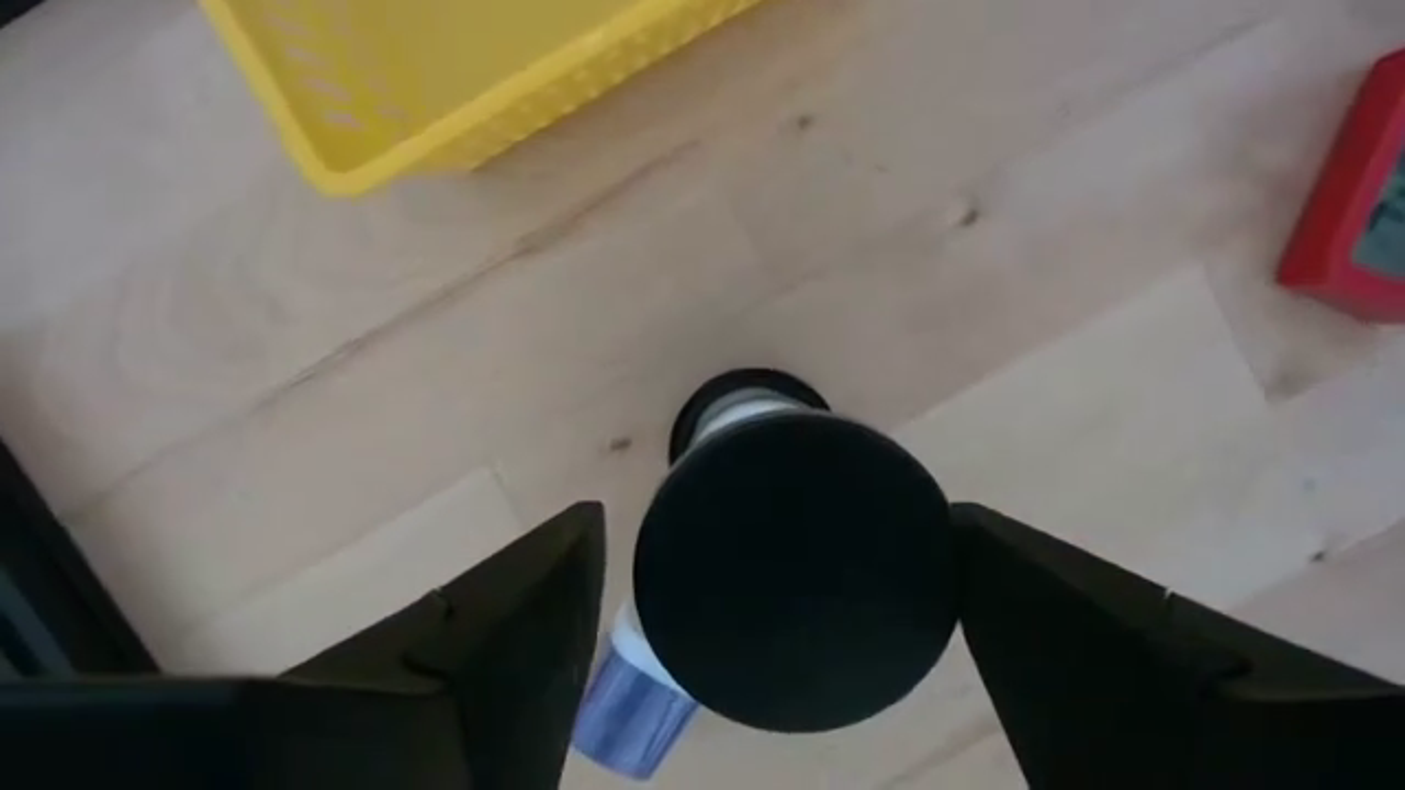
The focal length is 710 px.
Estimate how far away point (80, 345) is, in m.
0.192
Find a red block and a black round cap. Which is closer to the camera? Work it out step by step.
Red block: pixel (1344, 260), depth ~ 17.4 cm
Black round cap: pixel (797, 551), depth ~ 9.3 cm
Depths: 9.3 < 17.4
Closer to the camera: black round cap
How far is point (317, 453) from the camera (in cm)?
19.5
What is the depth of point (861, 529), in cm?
9.2
